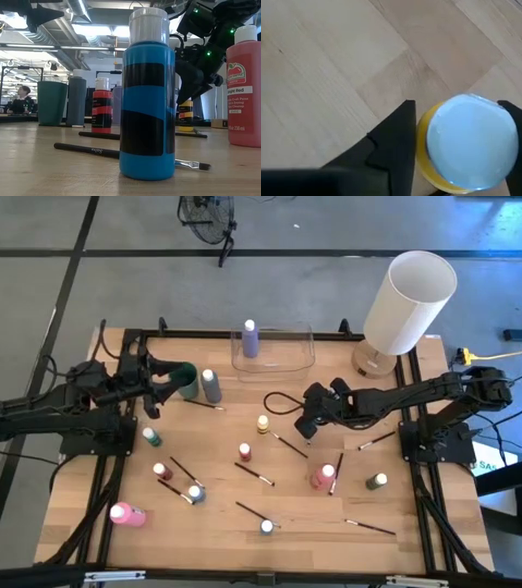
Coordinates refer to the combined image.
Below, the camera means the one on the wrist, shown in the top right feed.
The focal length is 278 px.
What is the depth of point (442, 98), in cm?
18.2
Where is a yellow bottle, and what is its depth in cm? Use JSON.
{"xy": [470, 145], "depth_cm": 7.6}
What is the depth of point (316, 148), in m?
0.165
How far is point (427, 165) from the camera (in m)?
0.087
